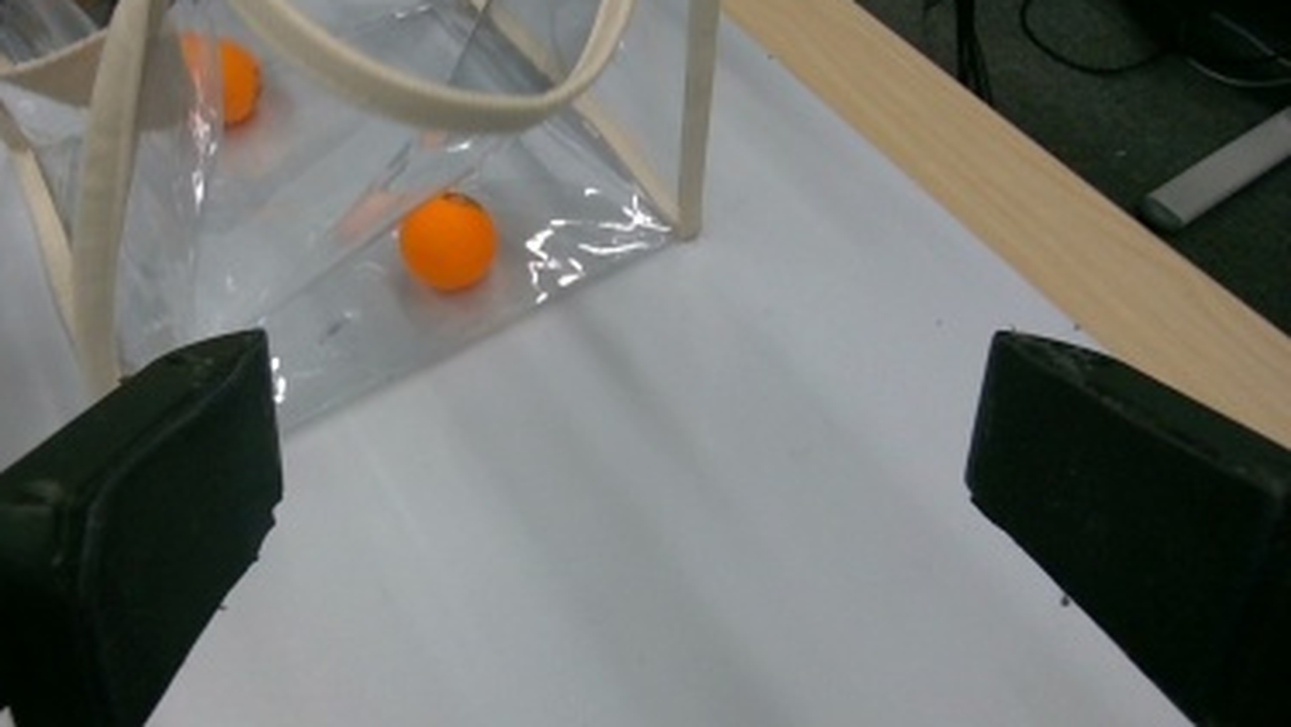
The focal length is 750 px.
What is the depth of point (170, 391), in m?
0.07
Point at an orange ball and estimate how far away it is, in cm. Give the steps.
Location: (445, 232)
Opposite edges: (406, 264), (490, 223)
Size in pixels = √((490 − 406)² + (264 − 223)²) = 93 px
Actual size ≈ 3.9 cm
Depth = focal length × actual size ÷ size in pixels = 750 × 3.9 ÷ 93 = 31.5 cm
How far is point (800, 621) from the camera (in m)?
0.26
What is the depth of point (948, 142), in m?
0.40
